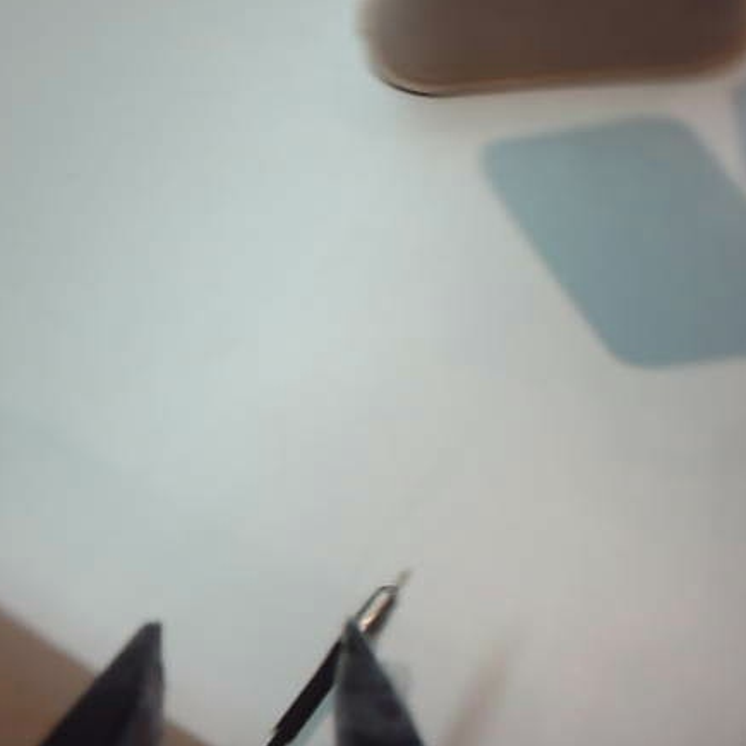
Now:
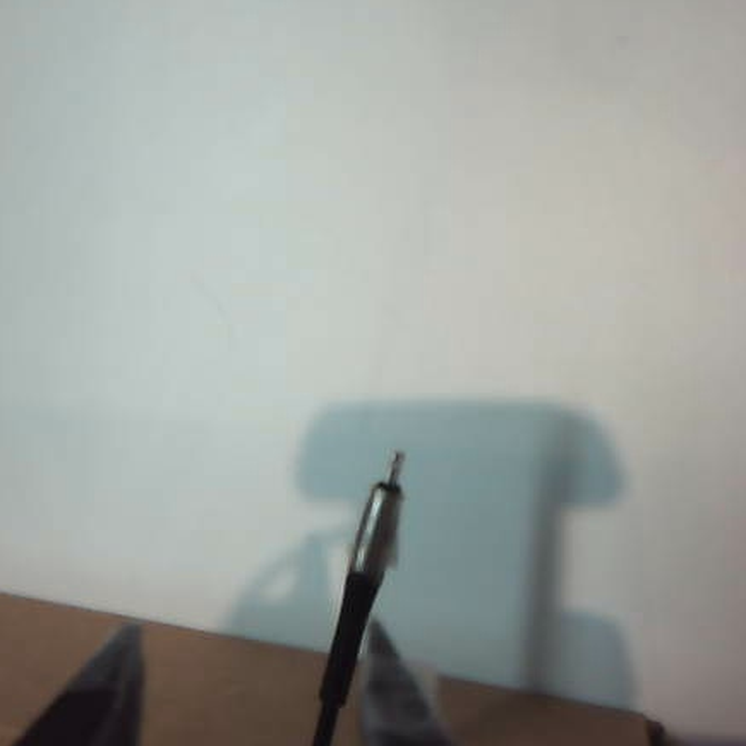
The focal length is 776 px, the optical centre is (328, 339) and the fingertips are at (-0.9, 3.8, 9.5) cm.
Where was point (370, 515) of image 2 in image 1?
[374, 602]
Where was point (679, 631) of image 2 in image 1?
out of view
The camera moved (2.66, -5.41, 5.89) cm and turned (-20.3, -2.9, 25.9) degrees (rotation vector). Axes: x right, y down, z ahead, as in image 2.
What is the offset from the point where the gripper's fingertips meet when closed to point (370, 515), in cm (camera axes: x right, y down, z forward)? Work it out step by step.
Same point in image 1: (374, 602)
Lens distortion: small
Corrected for the turn = (374, 602) rotated by (20.3, 2.9, -25.9) degrees = (456, 275)
Disparity in y = 275 - 515 = -240 px
Pixels from centre = 275 - 339 = -64 px
Depth = (focal length * move down - pixels from centre * move ahead) / disparity = (776 * (-5.41) - (-64) * 5.89) / (-240) = (-4198.16 - (-376.96)) / (-240) = -3821.2 / (-240) = 15.9 cm
Right of the camera = (x - centre x) * depth / focal length = (370 - 328) * 15.9 / 776 = 0.9 cm
Down from the camera = (y - centre y) * depth / focal length = (515 - 339) * 15.9 / 776 = 3.6 cm
From the fingertips = (right, down, depth) - fingertips = (0.9, 3.6, 15.9) - (-0.9, 3.8, 9.5) = (1.8, -0.2, 6.4) cm
Between the fingers? no
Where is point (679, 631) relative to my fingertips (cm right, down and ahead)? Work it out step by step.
Same point in image 1: out of view, so can't triangulate
Depth ≈ 19.8 cm
Right of the camera = (x - centre x) * depth / focal length = (679 - 328) * 19.8 / 776 = 9.0 cm
Down from the camera = (y - centre y) * depth / focal length = (631 - 339) * 19.8 / 776 = 7.5 cm
From the fingertips = (right, down, depth) - fingertips = (9.0, 7.5, 19.8) - (-0.9, 3.8, 9.5) = (9.9, 3.7, 10.3) cm
Between the fingers? no
